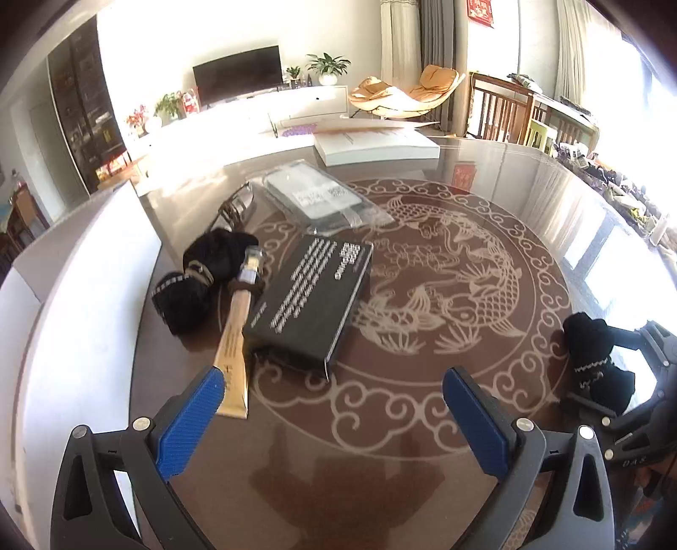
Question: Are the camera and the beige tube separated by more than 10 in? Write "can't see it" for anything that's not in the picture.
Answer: nope

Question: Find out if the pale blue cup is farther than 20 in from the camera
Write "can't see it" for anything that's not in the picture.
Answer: can't see it

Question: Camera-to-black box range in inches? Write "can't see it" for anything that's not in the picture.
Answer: 6.6 in

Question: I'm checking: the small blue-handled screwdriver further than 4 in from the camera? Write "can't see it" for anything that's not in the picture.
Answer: can't see it

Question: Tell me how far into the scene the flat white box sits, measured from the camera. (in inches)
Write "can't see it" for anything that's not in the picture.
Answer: 14.6 in

